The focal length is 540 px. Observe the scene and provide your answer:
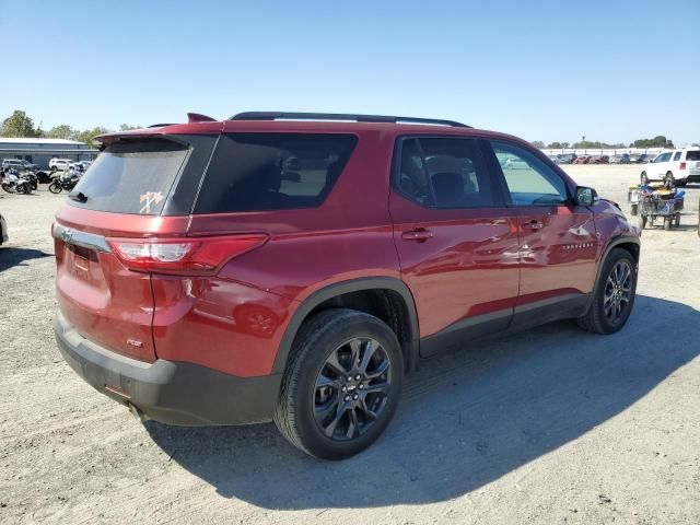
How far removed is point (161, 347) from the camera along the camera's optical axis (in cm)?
244

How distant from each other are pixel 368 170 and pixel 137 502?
2126mm

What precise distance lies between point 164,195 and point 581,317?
3.94 metres

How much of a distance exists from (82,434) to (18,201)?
23.2 m

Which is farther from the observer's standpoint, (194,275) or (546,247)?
(546,247)

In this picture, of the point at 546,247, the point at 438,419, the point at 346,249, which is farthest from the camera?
the point at 546,247

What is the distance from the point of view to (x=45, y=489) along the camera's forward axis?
2756 mm

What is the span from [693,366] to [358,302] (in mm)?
2954

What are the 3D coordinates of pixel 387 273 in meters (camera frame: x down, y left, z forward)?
(0.07, -0.21, 3.06)

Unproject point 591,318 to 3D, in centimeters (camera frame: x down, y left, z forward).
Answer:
(51, -219, 488)

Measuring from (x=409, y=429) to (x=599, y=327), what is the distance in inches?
98.3

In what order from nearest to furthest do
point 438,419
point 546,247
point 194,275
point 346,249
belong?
1. point 194,275
2. point 346,249
3. point 438,419
4. point 546,247

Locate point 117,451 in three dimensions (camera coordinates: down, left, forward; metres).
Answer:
(1.09, 1.34, 3.11)

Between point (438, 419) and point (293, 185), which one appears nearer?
point (293, 185)

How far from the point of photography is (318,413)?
2.92 meters

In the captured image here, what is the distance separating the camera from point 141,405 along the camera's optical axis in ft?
8.28

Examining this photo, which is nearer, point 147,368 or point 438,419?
point 147,368

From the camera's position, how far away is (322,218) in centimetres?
284

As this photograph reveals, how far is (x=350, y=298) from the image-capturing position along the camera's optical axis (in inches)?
126

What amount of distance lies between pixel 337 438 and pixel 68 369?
247 cm

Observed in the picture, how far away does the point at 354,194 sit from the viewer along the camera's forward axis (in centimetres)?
303

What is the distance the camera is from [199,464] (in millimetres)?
3012

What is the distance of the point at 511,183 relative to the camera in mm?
4055
